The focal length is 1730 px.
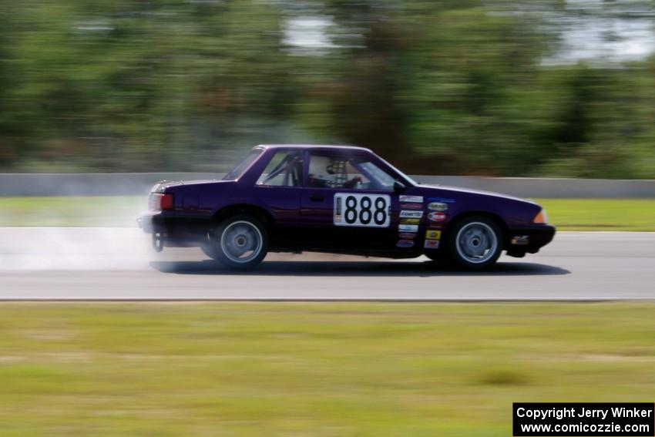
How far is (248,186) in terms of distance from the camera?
1962 cm

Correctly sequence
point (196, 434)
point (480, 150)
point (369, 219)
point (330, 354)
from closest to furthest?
point (196, 434) → point (330, 354) → point (369, 219) → point (480, 150)

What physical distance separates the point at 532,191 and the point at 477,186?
145cm

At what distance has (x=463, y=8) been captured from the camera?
5609cm

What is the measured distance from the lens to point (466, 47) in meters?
55.2

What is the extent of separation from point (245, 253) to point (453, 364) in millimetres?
8481

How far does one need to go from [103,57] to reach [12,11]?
363cm

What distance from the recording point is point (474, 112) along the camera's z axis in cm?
5497

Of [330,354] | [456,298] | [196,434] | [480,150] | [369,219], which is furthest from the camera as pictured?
[480,150]

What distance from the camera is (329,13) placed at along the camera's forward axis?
5553 cm

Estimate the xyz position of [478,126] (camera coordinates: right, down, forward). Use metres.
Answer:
(4.76, -2.89, 54.62)

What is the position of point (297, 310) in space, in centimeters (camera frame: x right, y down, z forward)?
(-26, 79, 1493)

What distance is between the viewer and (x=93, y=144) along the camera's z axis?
53.6m

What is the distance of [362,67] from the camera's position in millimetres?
55125

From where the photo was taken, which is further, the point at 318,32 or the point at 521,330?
the point at 318,32

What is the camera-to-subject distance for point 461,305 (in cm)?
1566

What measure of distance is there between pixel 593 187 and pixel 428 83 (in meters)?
10.7

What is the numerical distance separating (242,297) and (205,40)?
131ft

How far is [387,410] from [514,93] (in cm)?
4773

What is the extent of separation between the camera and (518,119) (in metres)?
56.1

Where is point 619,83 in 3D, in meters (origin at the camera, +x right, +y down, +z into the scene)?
(9.94, -4.60, 59.00)

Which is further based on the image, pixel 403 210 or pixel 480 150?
pixel 480 150
